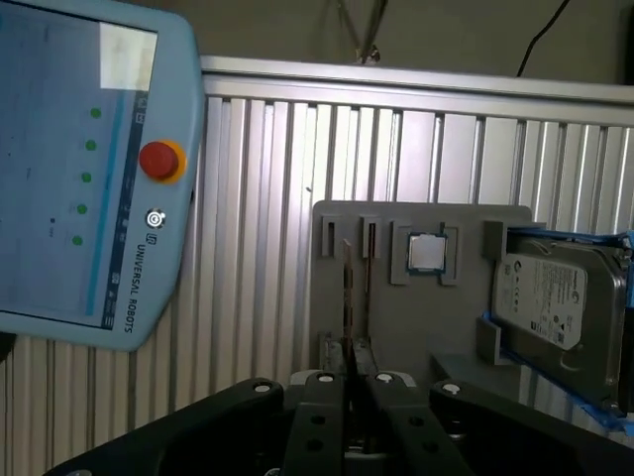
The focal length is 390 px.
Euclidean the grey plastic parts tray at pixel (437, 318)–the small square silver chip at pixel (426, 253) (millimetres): 66
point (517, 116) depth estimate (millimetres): 365
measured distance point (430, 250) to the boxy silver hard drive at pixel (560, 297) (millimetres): 112
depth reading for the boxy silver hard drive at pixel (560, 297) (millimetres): 272
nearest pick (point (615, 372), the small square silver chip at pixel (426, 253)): point (615, 372)
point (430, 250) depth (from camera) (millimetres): 355
